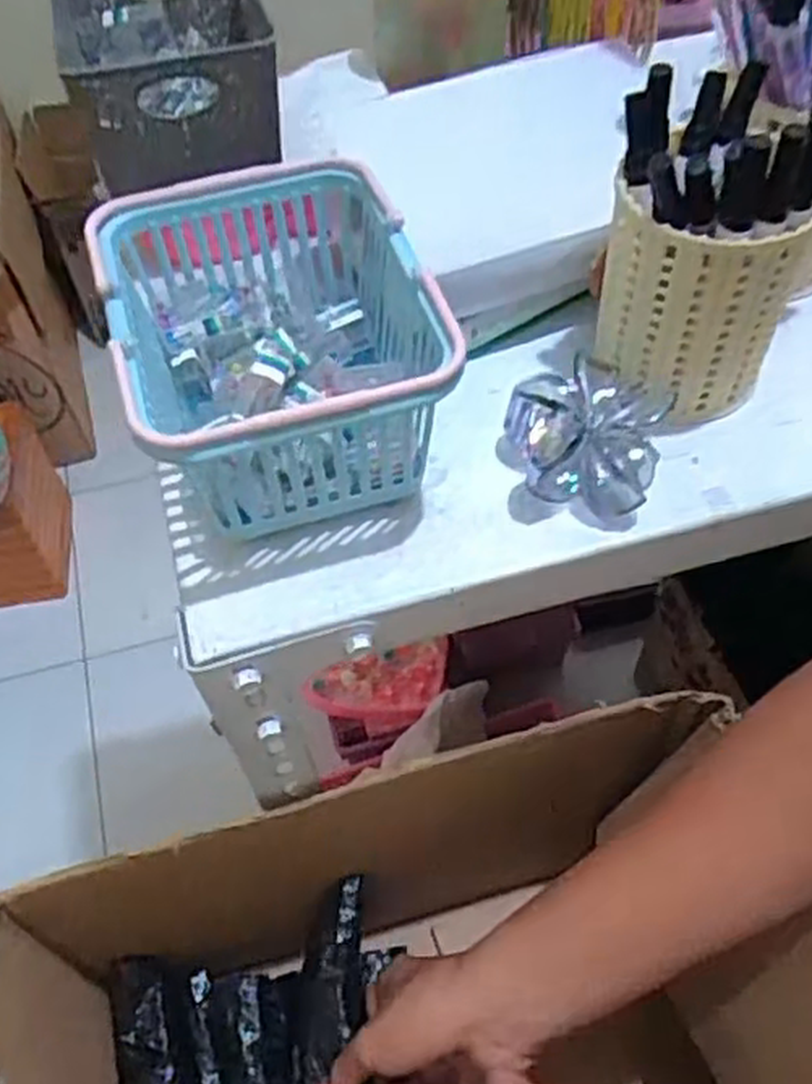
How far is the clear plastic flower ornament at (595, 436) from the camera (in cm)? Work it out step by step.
Edges: (506, 410), (658, 458)
True span ~ 7.2 cm
Span in the image = sqrt((658 - 506)**2 + (458 - 410)**2) = 159 px
Focal length ~ 920 px
Distance = focal length * true span / span in the image = 920 * 7.2 / 159 = 41.7 cm
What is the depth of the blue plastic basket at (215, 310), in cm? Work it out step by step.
Edges: (243, 171), (329, 520)
True span ~ 15.7 cm
Span in the image = sqrt((329 - 243)**2 + (520 - 171)**2) = 359 px
Distance = focal length * true span / span in the image = 920 * 15.7 / 359 = 40.2 cm
